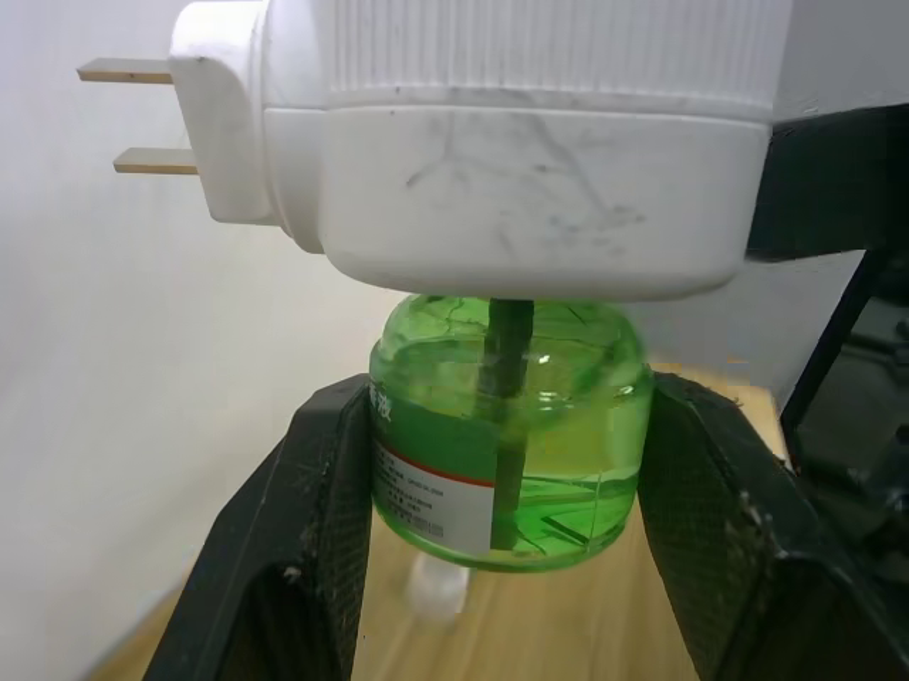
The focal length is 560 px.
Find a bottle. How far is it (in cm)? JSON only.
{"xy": [513, 403], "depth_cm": 6.9}
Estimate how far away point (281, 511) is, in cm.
6.2
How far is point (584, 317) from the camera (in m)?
0.077
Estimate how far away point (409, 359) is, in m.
0.076
